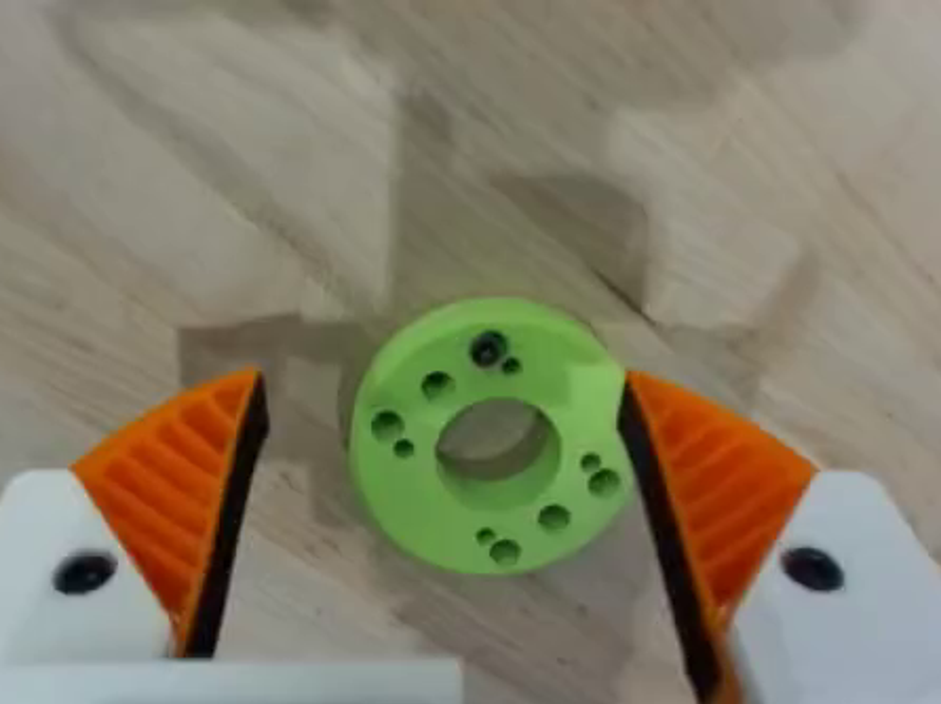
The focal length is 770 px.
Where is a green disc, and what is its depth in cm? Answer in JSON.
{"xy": [498, 348], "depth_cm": 22.0}
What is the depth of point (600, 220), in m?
0.226
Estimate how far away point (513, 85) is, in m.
0.211
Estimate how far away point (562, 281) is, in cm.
23.2
